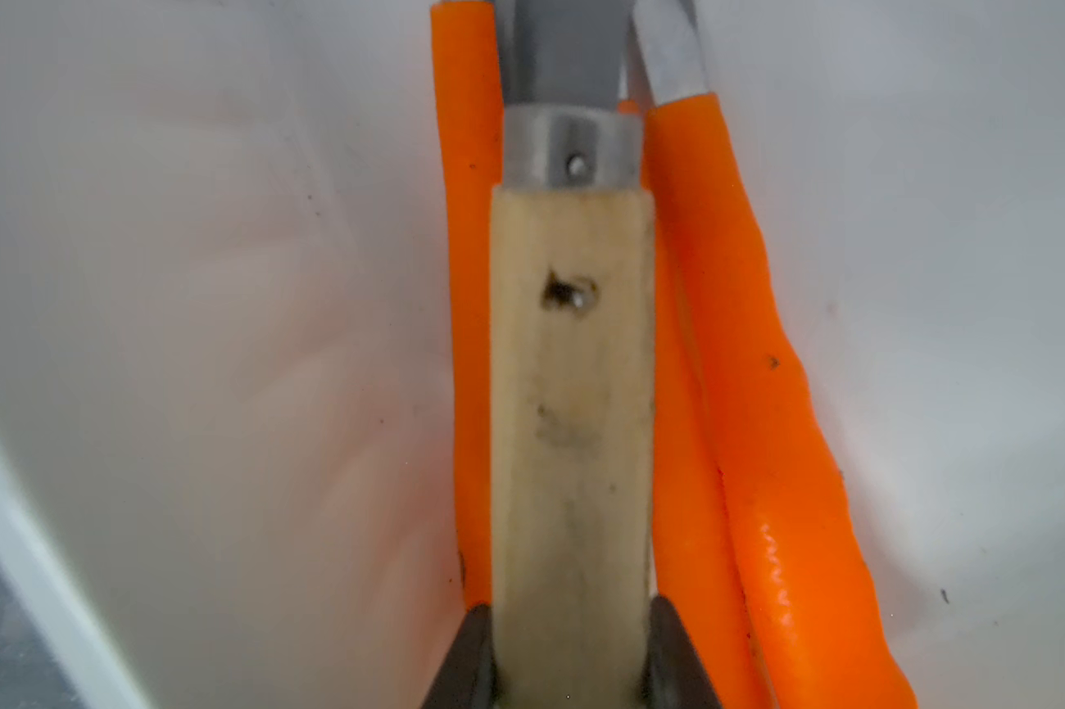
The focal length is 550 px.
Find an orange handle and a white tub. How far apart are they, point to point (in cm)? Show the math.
Orange handle: at (847, 699), depth ≈ 12.6 cm
White tub: at (1038, 34), depth ≈ 12.0 cm
Difference across the image ≈ 14.5 cm
Depth difference = 12.6 - 12.0 = 0.6 cm
Distance = sqrt(difference across the image^2 + depth difference^2) = sqrt(14.5^2 + 0.6^2) = 14.5 cm
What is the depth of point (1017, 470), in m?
0.142
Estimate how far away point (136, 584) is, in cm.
6.4
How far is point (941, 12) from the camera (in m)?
0.118
